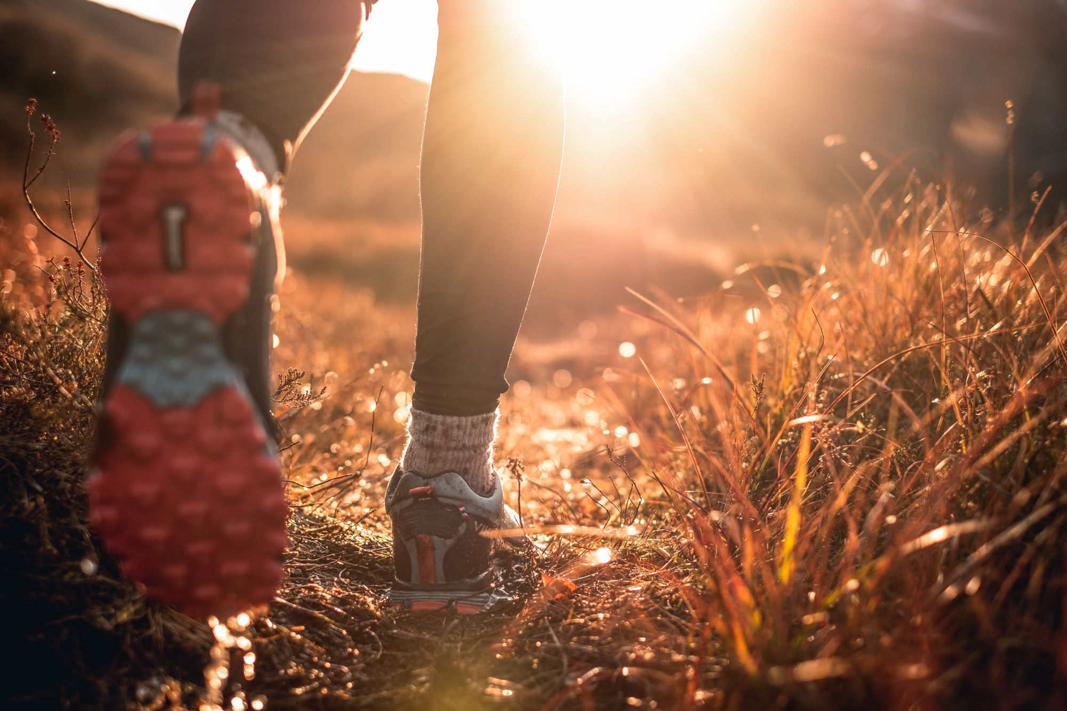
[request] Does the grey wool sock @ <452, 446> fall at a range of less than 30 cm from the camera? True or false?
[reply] false
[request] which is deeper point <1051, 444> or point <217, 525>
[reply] point <1051, 444>
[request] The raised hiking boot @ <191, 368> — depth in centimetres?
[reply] ~49.2 cm
